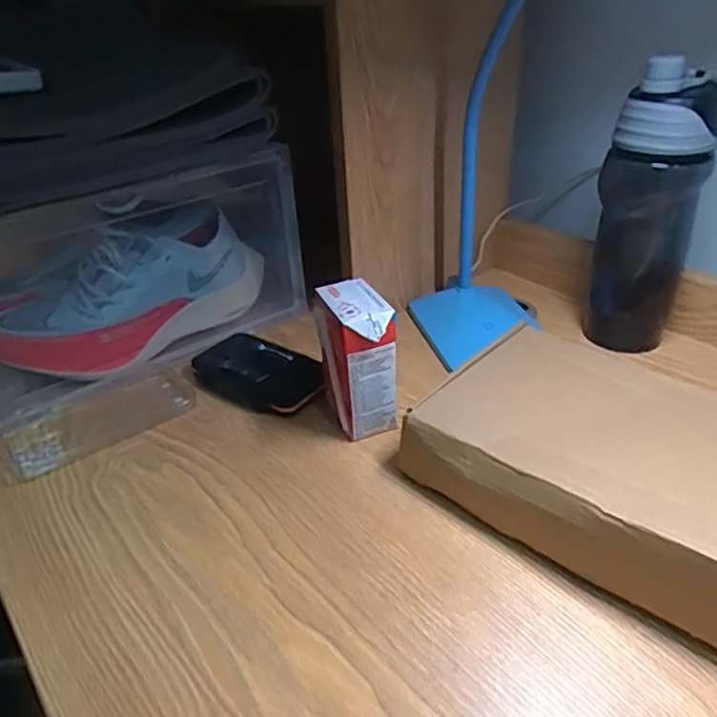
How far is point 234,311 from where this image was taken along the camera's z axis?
603 millimetres

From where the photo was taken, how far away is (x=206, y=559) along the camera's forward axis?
37.6 cm

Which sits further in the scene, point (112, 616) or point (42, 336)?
point (42, 336)

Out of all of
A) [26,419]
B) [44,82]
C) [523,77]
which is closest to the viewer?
[44,82]

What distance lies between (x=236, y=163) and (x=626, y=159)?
0.318 metres

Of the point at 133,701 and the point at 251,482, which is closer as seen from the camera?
the point at 133,701

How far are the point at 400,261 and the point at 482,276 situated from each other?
13.3 cm

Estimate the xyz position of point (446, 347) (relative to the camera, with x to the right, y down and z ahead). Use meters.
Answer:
(0.092, -0.011, 0.617)

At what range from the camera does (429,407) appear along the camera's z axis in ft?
1.339

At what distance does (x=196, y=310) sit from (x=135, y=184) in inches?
6.20

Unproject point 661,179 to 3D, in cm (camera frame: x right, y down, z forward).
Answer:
(23.9, -14.1, 46.6)

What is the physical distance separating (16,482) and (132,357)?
0.143m

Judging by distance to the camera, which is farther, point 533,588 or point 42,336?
point 42,336

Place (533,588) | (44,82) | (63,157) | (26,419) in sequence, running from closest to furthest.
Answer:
(533,588)
(63,157)
(44,82)
(26,419)

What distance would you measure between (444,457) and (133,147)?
30.7cm

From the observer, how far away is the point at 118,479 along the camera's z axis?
1.432ft

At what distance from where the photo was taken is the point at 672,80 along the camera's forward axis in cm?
43.6

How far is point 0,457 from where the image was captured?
0.467m

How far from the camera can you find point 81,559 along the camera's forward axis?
37.7cm

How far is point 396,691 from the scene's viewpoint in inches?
11.89

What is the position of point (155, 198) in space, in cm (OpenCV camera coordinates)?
(-16.5, -13.0, 47.9)

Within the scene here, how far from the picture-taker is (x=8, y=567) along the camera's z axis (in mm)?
371

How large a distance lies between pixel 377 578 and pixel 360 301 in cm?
18.6
